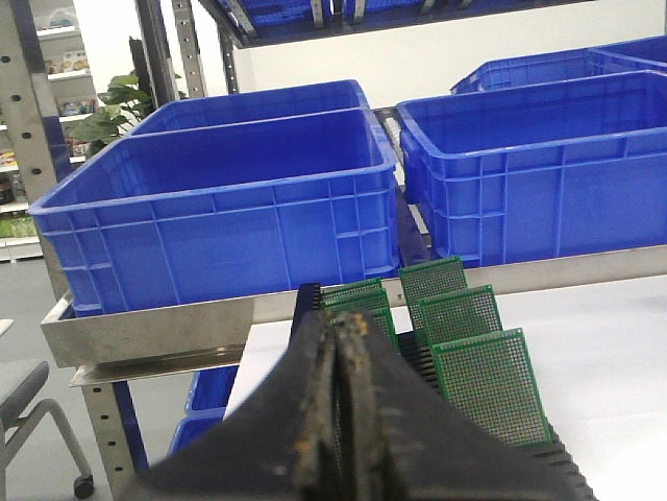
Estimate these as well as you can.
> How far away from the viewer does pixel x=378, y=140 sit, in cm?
approximately 66.7 centimetres
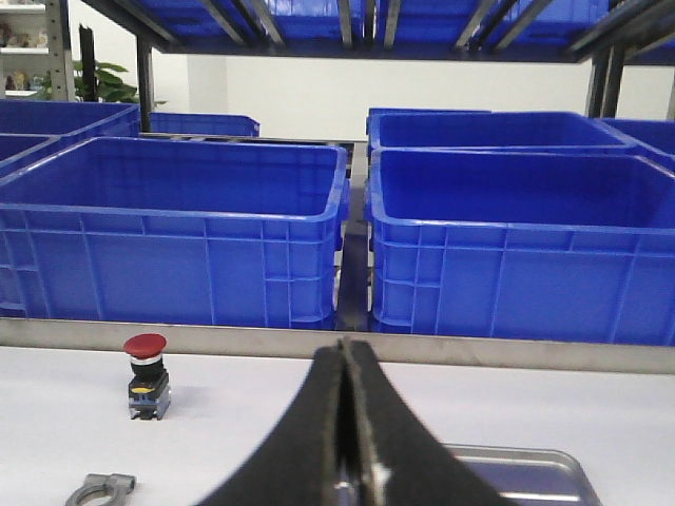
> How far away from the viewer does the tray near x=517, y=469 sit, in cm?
approximately 44.2 centimetres
